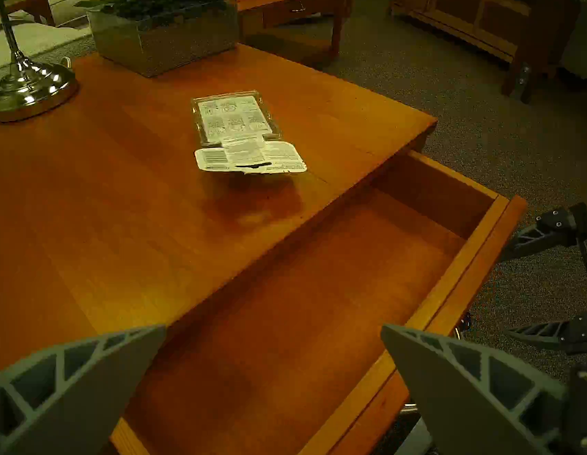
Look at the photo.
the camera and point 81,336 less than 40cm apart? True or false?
True
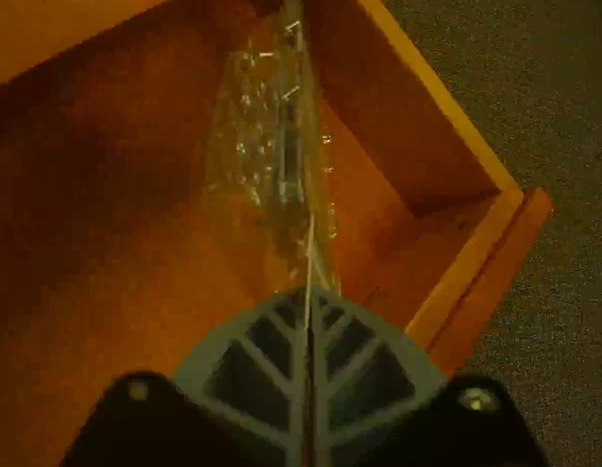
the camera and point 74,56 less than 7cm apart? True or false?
False
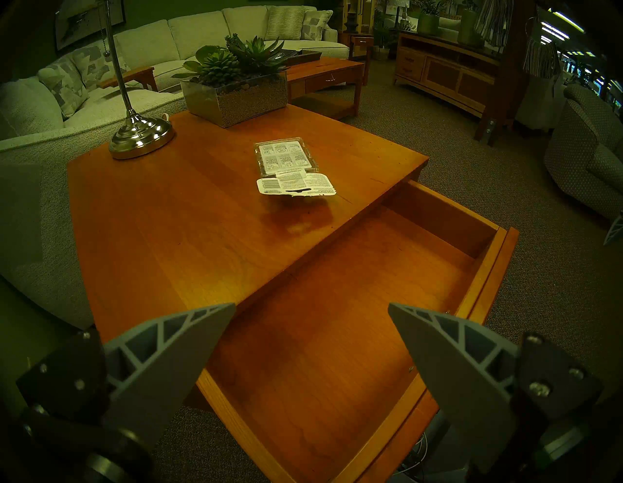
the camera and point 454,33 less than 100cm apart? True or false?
False
